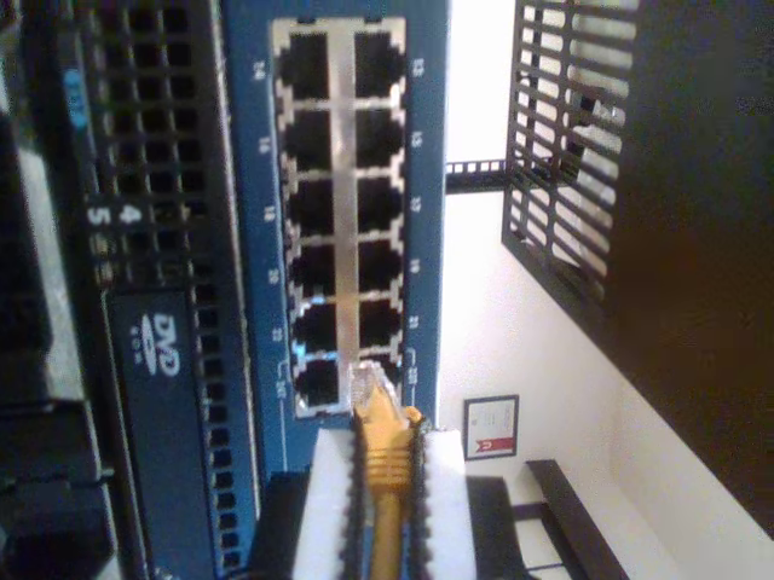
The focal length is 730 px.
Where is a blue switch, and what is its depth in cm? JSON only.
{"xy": [263, 308], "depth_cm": 16.0}
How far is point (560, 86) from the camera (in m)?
0.48
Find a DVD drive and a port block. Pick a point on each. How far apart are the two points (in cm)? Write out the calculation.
DVD drive: pixel (165, 387), depth ~ 15.2 cm
Port block: pixel (341, 216), depth ~ 15.6 cm
Offset across the image ~ 5.0 cm
Depth offset = 15.6 - 15.2 = 0.4 cm
Straight-line distance = sqrt(offset across the image**2 + depth offset**2) = sqrt(5.0**2 + 0.4**2) = 5.0 cm
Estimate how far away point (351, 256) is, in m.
0.16
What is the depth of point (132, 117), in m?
0.13
